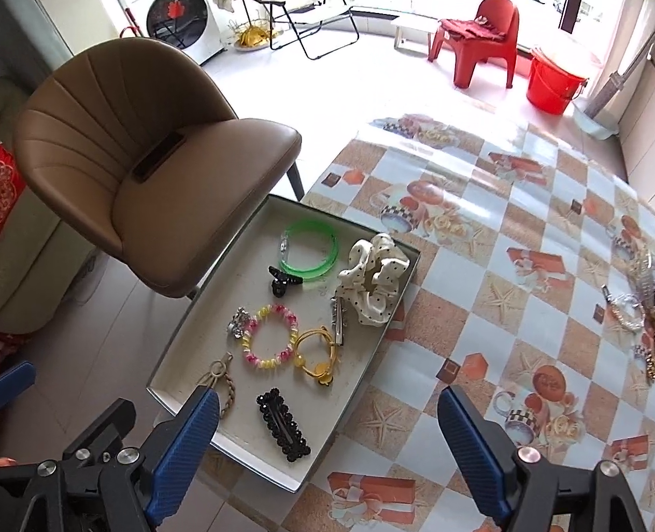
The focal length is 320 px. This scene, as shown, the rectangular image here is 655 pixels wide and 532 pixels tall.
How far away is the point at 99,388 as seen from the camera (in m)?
0.92

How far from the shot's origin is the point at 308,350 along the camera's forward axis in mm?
340

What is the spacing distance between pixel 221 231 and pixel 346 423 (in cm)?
44.7

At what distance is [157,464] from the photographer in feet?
0.22

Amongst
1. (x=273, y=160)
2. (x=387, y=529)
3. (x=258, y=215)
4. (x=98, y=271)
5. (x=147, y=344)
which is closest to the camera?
(x=387, y=529)

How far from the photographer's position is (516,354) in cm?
31.4

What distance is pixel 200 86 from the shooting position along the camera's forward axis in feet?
2.24

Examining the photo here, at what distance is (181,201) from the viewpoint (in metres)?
0.64

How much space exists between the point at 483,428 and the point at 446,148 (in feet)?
1.54

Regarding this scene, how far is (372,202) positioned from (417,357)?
0.21 m

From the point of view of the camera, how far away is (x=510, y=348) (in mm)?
319

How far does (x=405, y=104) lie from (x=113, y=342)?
1.22 m

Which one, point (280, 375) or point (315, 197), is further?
point (315, 197)

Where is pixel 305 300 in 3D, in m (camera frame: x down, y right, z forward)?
(0.039, -0.025, 0.368)

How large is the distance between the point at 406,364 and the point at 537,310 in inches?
7.35

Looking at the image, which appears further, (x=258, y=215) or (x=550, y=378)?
(x=258, y=215)

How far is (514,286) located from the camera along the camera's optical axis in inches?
13.86

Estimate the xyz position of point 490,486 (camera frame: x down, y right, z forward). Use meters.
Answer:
(0.062, 0.048, 0.067)

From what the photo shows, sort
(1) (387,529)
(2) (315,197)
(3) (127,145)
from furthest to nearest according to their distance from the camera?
(3) (127,145)
(2) (315,197)
(1) (387,529)

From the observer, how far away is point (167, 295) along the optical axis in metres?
0.58

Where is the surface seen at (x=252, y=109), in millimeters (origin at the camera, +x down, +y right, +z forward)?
(-832, -387, 1498)

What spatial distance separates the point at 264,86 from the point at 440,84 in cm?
96.1

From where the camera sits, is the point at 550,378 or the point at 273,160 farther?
the point at 273,160
